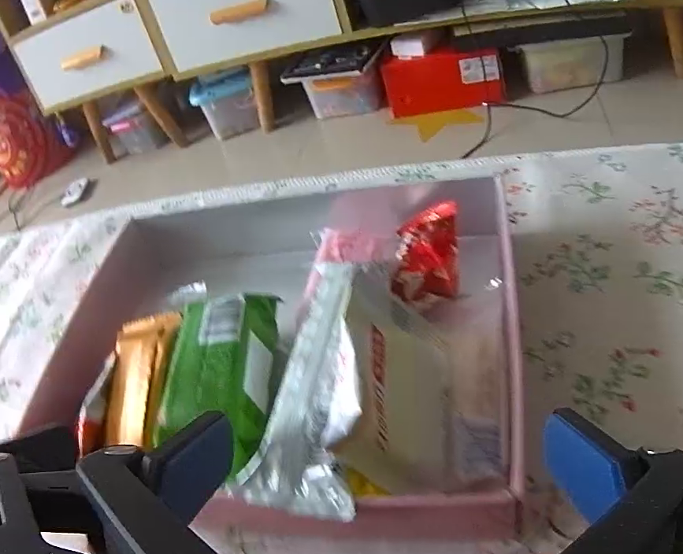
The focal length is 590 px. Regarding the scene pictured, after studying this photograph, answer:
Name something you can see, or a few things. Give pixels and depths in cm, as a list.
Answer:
- red bag (429, 257): 30.9 cm

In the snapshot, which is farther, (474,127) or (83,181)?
(83,181)

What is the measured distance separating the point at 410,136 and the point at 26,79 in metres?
0.907

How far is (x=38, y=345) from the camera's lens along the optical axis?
1.291 feet

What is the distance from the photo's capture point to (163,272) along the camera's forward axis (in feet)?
1.330

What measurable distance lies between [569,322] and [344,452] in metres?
0.154

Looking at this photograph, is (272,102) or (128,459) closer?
(128,459)

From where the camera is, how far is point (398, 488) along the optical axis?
0.205 m

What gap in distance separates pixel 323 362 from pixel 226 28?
3.242 feet

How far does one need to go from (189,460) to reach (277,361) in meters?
0.188

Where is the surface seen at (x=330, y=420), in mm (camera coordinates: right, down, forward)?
(-4, 53, 213)

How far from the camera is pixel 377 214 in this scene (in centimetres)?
34.8

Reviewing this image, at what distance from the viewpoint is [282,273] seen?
1.230 feet

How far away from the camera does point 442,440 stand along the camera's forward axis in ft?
0.746

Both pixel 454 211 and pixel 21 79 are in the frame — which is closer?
pixel 454 211

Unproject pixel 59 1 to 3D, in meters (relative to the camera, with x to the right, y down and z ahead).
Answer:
(-0.646, -0.614, 1.112)

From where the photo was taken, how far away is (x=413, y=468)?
210 millimetres

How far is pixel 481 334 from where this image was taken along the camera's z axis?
0.274 m
